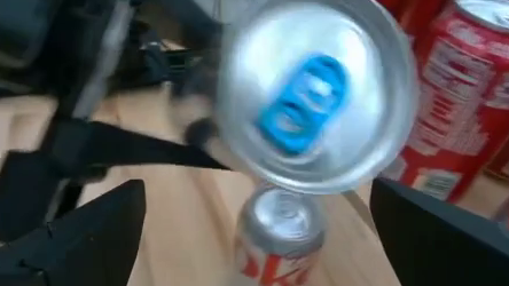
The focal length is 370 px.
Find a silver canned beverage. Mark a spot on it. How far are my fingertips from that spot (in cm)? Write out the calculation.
Where the fingertips would meet: at (264, 190), depth ≈ 10.9 cm
Silver canned beverage: at (282, 223), depth ≈ 25.6 cm
Forward = object depth - fingertip depth = 25.6 - 10.9 = 14.7 cm
Right of the fingertips ≈ 2.7 cm
Down from the fingertips ≈ 4.8 cm
Straight-line distance = sqrt(forward^2 + right^2 + down^2) = sqrt(14.7^2 + 2.7^2 + 4.8^2) = 15.7 cm
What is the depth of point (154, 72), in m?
0.574
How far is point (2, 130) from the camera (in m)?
0.464
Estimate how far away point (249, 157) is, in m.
0.161
